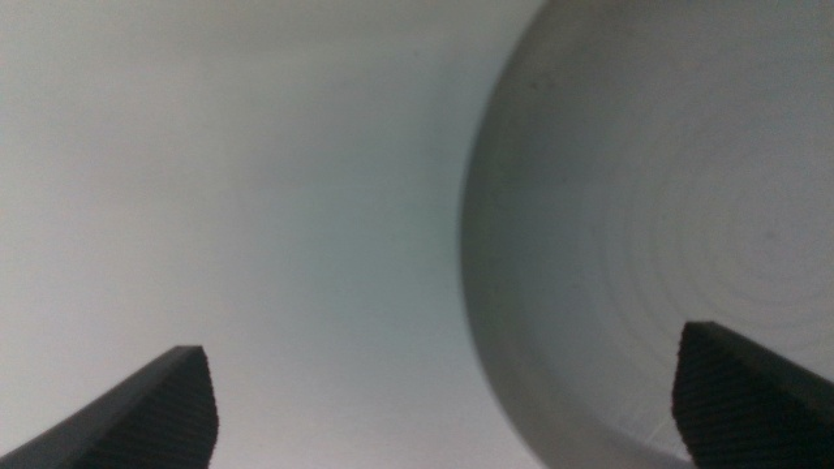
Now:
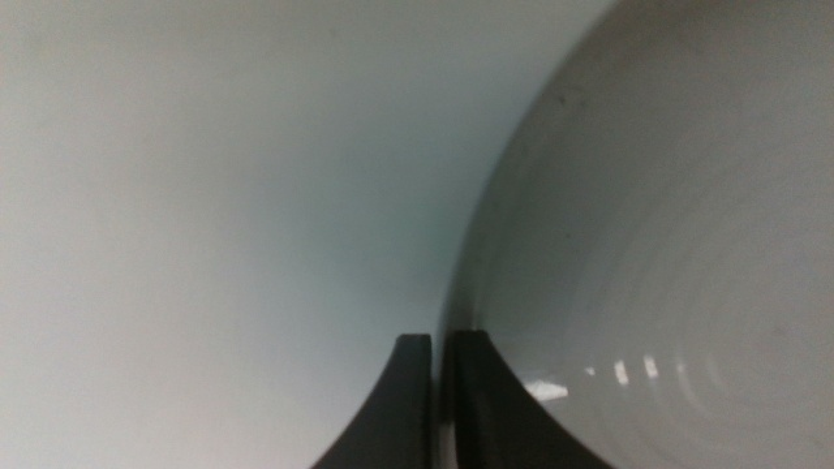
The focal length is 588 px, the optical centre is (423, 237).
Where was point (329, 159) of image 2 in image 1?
[411, 146]
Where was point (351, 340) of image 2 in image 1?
[430, 306]
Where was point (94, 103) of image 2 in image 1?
[224, 105]
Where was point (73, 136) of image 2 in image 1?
[206, 132]
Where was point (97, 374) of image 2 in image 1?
[216, 337]
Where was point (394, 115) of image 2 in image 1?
[466, 107]
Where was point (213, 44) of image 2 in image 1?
[318, 54]
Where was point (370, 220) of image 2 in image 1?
[446, 199]
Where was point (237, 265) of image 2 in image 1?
[334, 239]
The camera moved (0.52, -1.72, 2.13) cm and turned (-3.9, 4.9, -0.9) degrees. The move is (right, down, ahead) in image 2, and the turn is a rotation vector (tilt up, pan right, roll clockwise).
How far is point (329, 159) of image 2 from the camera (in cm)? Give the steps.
In image 1: (411, 146)
Lens distortion: small
Corrected for the turn = (411, 146) rotated by (3.9, -4.9, 0.9) degrees = (362, 103)
Disparity in y = 103 - 159 = -56 px
Pixels from centre = 103 - 237 = -134 px
Depth = (focal length × move down - pixels from centre × move ahead) / disparity = (588 × (-1.72) - (-134) × 2.13) / (-56) = (-1011.36 - (-285.42)) / (-56) = -725.94 / (-56) = 13.0 cm
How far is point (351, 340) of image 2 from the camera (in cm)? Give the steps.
In image 1: (430, 306)
Lens distortion: small
Corrected for the turn = (430, 306) rotated by (3.9, -4.9, 0.9) degrees = (379, 266)
Disparity in y = 266 - 340 = -74 px
Pixels from centre = 266 - 237 = 29 px
Depth = (focal length × move down - pixels from centre × move ahead) / disparity = (588 × (-1.72) - 29 × 2.13) / (-74) = (-1011.36 - 61.77) / (-74) = -1073.13 / (-74) = 14.5 cm
